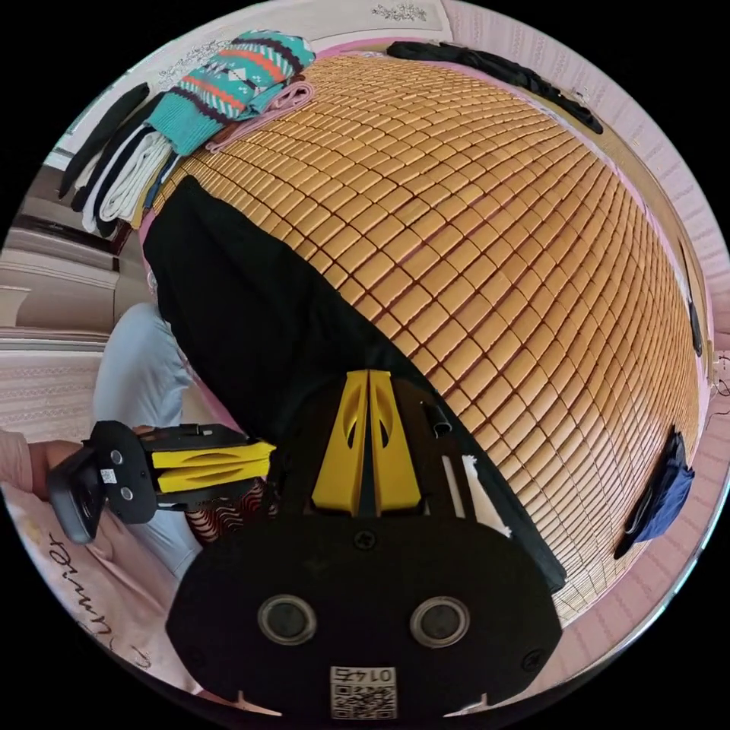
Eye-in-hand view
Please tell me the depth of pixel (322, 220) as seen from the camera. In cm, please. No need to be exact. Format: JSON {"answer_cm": 17}
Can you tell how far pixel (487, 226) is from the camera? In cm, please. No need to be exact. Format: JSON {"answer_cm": 16}
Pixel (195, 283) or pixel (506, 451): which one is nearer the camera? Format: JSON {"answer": "pixel (506, 451)"}
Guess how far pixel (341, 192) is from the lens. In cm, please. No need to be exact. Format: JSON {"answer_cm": 17}
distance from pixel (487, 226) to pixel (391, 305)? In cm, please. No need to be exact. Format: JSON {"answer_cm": 13}
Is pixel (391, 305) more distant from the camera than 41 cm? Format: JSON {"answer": false}
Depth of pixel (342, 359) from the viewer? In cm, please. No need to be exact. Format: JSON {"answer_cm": 17}
